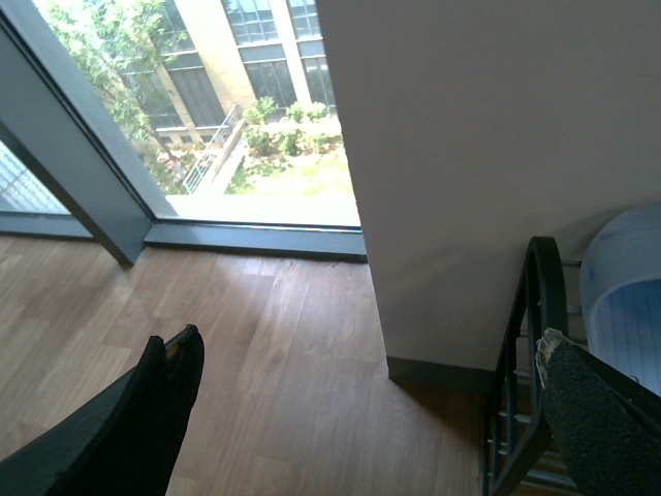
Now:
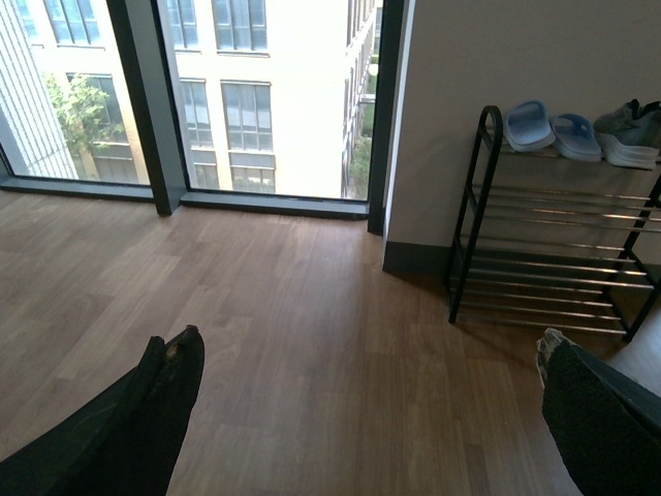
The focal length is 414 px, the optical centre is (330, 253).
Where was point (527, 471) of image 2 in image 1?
out of view
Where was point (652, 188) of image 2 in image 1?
out of view
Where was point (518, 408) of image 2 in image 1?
hidden
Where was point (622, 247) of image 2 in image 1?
out of view
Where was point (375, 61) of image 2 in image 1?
out of view
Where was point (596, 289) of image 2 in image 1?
out of view
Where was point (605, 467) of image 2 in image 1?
on the gripper
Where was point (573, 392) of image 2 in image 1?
on the gripper
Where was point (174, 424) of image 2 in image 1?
on the gripper
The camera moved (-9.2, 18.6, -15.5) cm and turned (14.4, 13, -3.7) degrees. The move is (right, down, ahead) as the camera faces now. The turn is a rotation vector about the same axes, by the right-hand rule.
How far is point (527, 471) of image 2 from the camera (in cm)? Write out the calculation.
Same point in image 1: out of view, so can't triangulate
Estimated depth ~ 74.8 cm
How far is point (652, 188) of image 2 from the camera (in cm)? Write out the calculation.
Same point in image 1: out of view, so can't triangulate
Estimated depth ~ 99.6 cm
